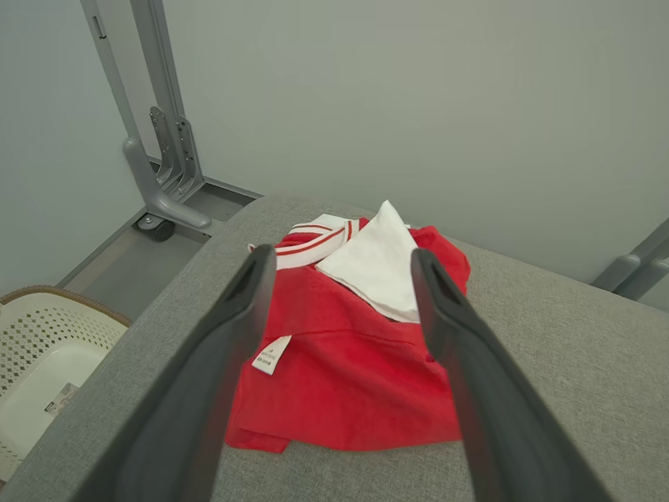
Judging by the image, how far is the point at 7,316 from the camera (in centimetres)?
49.7

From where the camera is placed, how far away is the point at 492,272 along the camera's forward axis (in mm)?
366

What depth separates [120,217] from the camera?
0.66 m

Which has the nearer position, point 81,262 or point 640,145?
point 640,145

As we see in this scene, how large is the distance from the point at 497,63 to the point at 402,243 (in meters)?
0.32

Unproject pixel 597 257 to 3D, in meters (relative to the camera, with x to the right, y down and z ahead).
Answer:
(0.506, 0.013, 0.644)

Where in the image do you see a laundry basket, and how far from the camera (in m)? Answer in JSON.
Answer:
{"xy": [4, 376], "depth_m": 0.507}

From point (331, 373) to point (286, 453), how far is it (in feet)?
0.21

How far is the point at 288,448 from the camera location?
243mm

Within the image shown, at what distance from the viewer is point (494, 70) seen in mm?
443

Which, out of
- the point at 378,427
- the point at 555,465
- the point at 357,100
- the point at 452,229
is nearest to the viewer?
the point at 555,465

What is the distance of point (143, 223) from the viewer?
2.479 feet

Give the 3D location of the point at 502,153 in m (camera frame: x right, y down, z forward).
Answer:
(0.268, -0.155, 0.536)

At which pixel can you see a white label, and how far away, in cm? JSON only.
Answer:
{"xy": [270, 354], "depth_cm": 26.4}

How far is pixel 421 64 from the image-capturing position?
1.492ft

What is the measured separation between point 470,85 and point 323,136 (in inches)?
9.81

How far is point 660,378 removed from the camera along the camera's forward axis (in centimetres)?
30.2

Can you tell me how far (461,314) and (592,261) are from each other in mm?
742

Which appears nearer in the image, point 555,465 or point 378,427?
point 555,465
